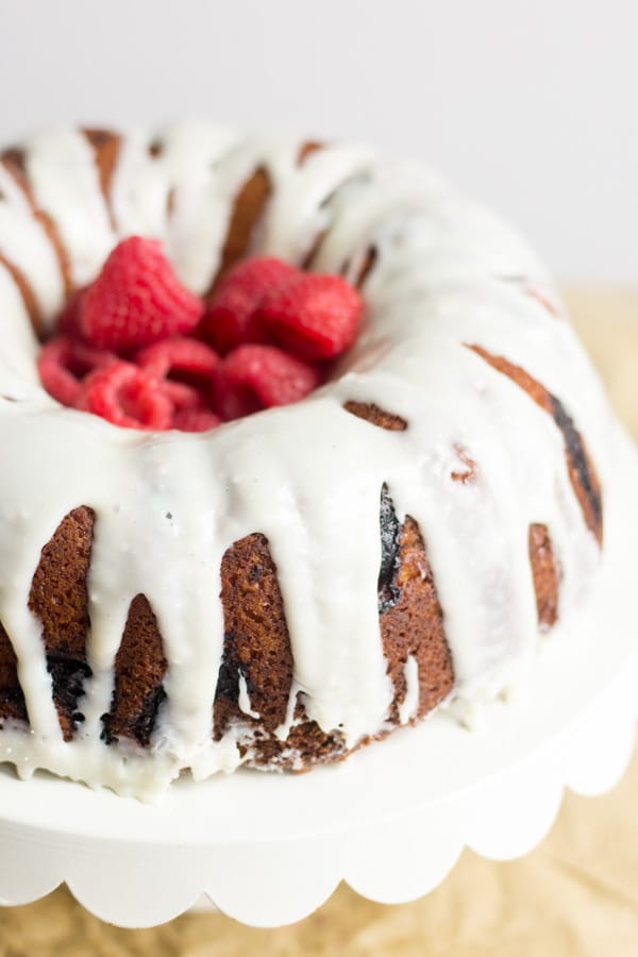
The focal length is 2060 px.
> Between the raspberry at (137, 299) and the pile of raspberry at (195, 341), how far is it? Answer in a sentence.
Measured in 3D, the distance from the pile of raspberry at (195, 341) to the raspberry at (137, 299) is 0.022 m.
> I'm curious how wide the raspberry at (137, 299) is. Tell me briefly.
The true width of the raspberry at (137, 299) is 0.024 m.
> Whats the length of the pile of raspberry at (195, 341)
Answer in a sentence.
Tip to tip, the pile of raspberry at (195, 341) measures about 0.080 m.
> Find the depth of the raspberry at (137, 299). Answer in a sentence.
Relative to the camera, the raspberry at (137, 299) sits at a depth of 0.508 m.
